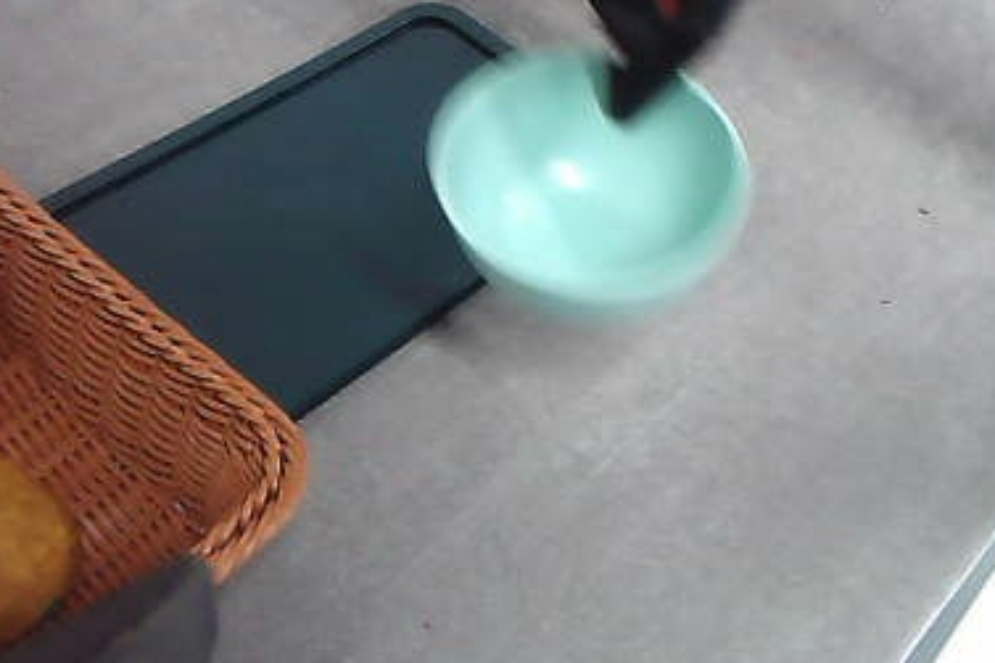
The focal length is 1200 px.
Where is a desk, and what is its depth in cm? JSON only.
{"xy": [853, 453], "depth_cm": 54.5}
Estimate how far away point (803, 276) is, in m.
0.608
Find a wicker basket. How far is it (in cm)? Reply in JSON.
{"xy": [143, 426], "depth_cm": 46.0}
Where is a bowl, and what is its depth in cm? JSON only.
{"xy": [589, 175], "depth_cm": 53.9}
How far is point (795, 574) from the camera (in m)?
0.501
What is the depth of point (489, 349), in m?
0.544
